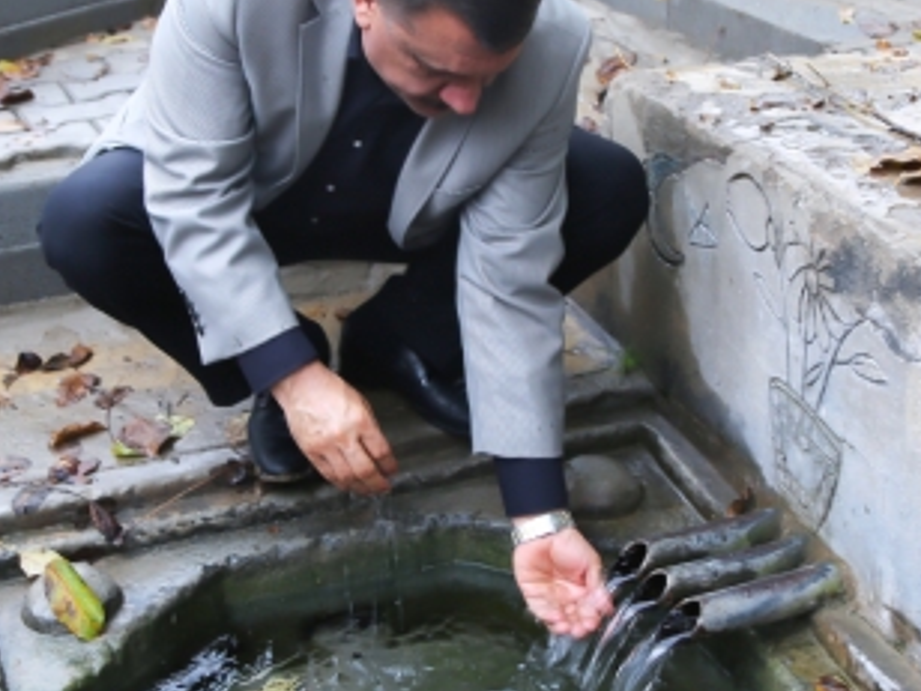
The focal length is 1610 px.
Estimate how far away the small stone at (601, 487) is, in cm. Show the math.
Opposite edges: (567, 486), (643, 486)
Actual size ≈ 13.1 cm
Size in the image = 643 - 567 = 76 px
Distance = focal length × actual size / size in the image = 1610 × 13.1 / 76 = 277.5 cm
